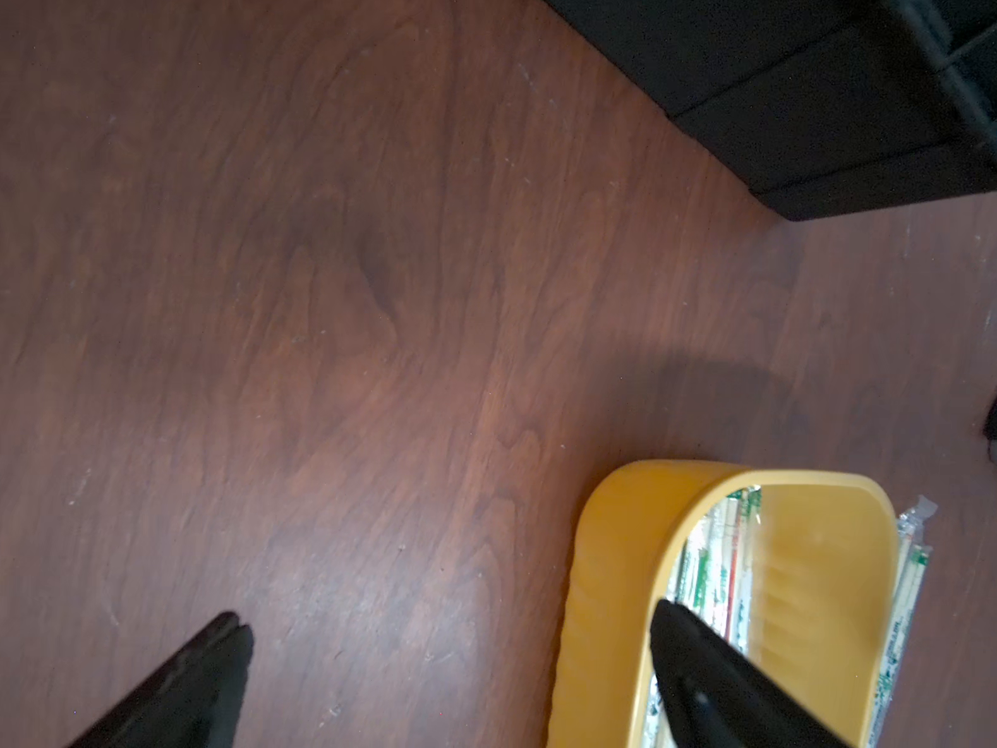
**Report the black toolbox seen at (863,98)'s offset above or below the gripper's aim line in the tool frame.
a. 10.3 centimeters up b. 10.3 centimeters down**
a.

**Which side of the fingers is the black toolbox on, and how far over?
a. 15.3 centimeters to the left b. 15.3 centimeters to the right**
b.

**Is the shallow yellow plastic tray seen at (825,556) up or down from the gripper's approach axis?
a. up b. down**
b.

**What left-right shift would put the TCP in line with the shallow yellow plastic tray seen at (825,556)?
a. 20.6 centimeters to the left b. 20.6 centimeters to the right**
b.

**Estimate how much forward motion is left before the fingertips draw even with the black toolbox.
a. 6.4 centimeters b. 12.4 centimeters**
b.

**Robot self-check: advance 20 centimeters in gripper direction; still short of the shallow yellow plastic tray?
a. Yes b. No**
b.

